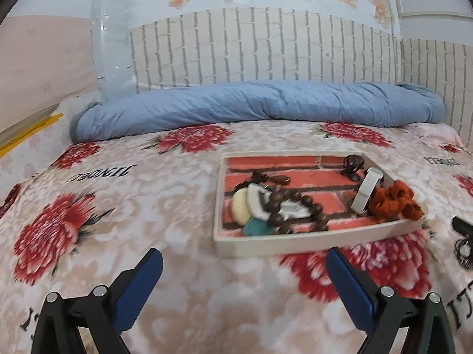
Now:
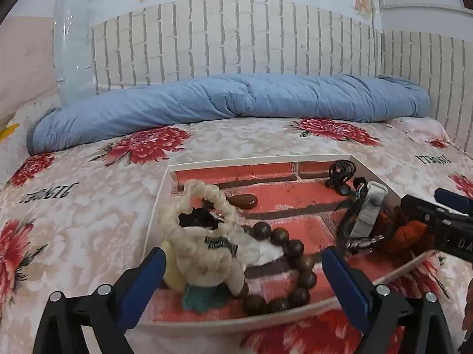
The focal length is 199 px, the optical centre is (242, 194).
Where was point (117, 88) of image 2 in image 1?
[157, 87]
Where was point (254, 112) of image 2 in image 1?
[286, 115]
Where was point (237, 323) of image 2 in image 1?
[281, 238]
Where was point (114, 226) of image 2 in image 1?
[183, 193]
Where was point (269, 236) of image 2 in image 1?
[300, 199]
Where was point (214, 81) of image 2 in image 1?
[251, 87]
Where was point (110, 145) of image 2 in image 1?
[159, 137]
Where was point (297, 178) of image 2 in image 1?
[319, 167]
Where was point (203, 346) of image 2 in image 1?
[255, 263]
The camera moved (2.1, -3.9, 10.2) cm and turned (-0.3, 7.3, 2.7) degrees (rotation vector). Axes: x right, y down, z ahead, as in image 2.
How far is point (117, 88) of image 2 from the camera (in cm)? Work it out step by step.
Same point in image 1: (157, 87)
Lens distortion: too large to triangulate
Depth by eye ≈ 80.9 cm
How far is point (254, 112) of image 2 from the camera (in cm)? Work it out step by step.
Same point in image 1: (286, 115)
Lens distortion: too large to triangulate
Depth by eye ≈ 62.5 cm
